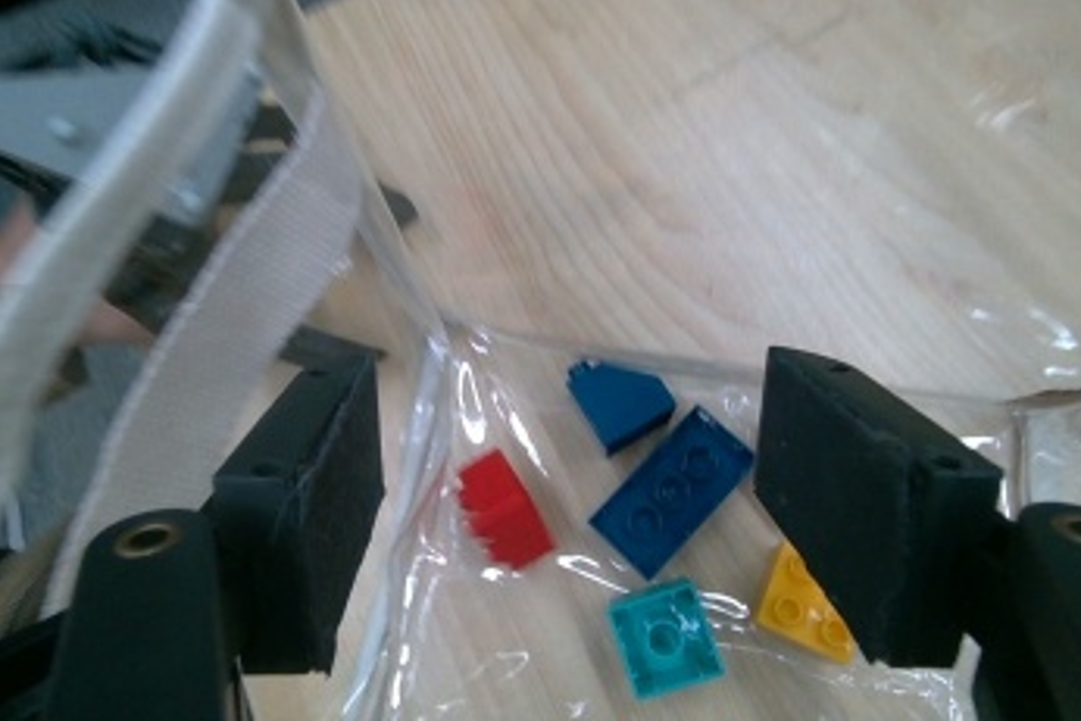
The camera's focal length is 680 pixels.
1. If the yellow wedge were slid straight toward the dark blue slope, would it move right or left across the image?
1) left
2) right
1
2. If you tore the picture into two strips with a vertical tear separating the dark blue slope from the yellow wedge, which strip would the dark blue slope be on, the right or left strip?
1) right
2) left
2
